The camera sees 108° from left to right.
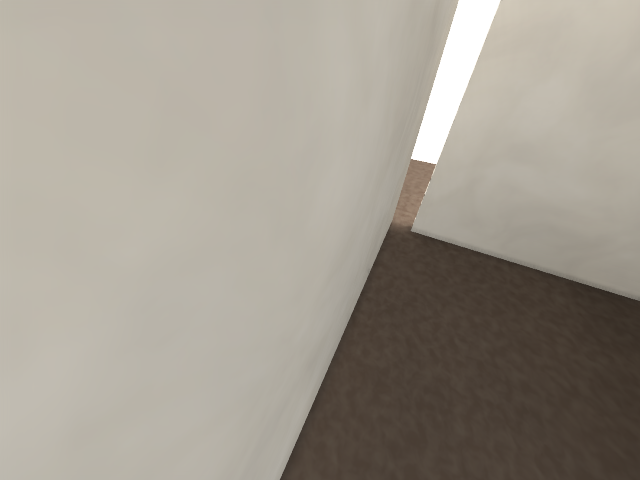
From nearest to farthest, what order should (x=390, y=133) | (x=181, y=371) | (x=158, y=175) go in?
(x=158, y=175), (x=181, y=371), (x=390, y=133)

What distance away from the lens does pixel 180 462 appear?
18.8cm

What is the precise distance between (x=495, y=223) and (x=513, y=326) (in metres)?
0.581

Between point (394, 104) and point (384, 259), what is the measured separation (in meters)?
1.113

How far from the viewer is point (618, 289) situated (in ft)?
4.306

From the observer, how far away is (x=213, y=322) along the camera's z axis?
16.7 centimetres

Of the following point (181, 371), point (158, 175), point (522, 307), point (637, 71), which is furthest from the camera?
point (522, 307)

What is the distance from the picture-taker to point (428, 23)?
0.530m

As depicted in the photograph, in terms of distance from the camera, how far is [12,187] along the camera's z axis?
64mm

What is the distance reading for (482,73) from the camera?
3.345ft

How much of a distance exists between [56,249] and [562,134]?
156.9 centimetres

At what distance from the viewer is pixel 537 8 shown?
85.1 cm

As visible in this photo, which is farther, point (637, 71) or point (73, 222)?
point (637, 71)

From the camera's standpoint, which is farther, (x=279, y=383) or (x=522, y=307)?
(x=522, y=307)

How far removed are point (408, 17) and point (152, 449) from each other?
587 millimetres

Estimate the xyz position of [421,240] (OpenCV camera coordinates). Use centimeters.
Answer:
(70.7, 0.3, 161.9)

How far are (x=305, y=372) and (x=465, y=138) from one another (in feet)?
4.305

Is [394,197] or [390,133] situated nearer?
[390,133]

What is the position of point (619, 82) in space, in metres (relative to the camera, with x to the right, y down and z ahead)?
(1.123, -0.591, 0.871)

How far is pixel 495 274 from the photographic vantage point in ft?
4.646

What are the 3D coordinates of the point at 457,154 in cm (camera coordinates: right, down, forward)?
(74.3, -46.2, 125.5)

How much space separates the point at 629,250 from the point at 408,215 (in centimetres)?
111.3

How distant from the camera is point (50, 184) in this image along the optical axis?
71mm
